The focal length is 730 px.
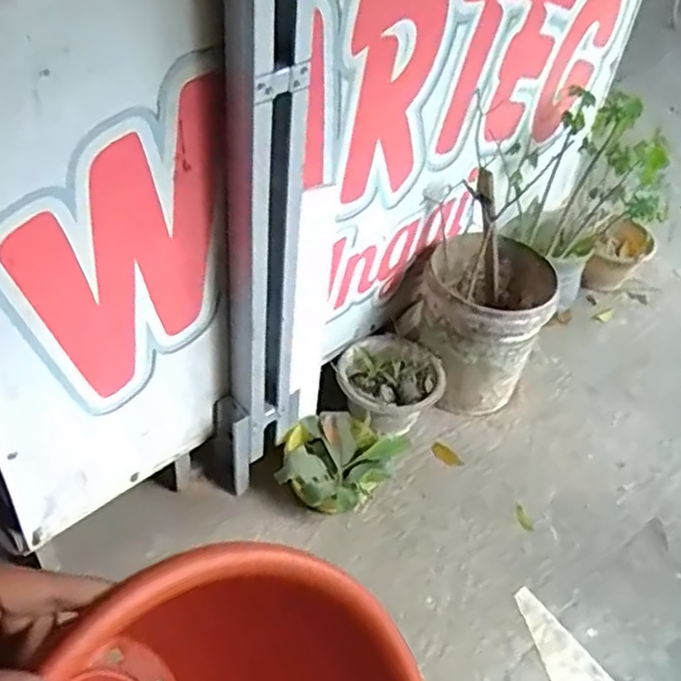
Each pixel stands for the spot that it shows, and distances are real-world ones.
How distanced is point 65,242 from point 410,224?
863mm

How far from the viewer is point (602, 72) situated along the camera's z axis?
1960 mm

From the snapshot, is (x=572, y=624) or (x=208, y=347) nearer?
(x=208, y=347)

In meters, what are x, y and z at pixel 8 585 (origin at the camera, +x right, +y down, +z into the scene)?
(-0.153, 0.113, 0.327)

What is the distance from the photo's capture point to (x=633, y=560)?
1.603 m

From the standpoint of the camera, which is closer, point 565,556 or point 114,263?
point 114,263

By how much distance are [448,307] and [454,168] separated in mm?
311

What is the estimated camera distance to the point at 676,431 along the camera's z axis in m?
1.860

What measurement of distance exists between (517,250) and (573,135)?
13.68 inches

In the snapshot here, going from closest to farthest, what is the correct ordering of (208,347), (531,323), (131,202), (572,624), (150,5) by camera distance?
(150,5)
(131,202)
(208,347)
(572,624)
(531,323)

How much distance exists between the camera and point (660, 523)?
167.4 centimetres

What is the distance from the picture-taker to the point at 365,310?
172.7cm

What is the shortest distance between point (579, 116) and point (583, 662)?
125.9cm

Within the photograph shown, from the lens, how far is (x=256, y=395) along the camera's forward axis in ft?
4.750

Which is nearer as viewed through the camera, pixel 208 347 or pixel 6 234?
pixel 6 234

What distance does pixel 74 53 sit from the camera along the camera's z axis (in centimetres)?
85.3

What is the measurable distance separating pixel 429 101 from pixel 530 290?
552 mm

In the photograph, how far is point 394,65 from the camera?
1.329 meters

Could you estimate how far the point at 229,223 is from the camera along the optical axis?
1.226 metres

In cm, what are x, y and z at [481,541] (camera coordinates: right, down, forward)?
(29.9, 42.9, 158.4)

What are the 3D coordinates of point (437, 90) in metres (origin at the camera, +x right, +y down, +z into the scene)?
(0.190, -0.496, 1.468)

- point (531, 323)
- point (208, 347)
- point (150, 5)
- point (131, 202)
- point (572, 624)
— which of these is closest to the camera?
point (150, 5)

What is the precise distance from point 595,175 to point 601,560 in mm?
969
